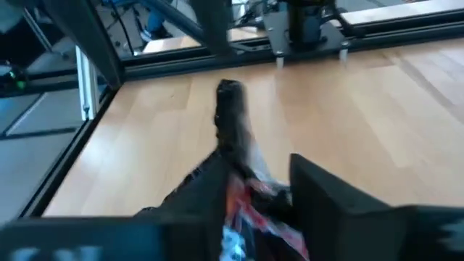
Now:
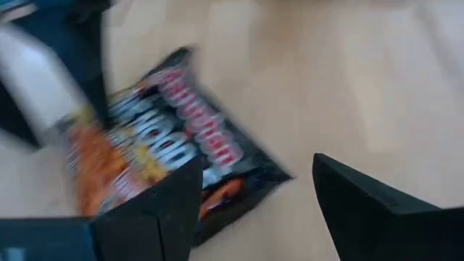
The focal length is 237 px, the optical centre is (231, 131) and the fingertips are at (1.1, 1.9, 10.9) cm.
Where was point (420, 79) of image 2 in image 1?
[423, 112]
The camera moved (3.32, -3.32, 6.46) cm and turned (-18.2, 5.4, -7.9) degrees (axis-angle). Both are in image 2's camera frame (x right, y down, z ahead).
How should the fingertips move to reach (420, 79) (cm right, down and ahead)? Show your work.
Same point in image 1: (423, 112)
Lens distortion: small, but the point shifts too little to triangulate reliably
Depth ≈ 21.2 cm
Right of the camera ≈ 17.3 cm
Down from the camera ≈ -4.8 cm
Offset = (right, down, depth) - fingertips = (17.3, -4.8, 21.2) - (1.1, 1.9, 10.9) = (16.2, -6.7, 10.3) cm
Between the fingers? no
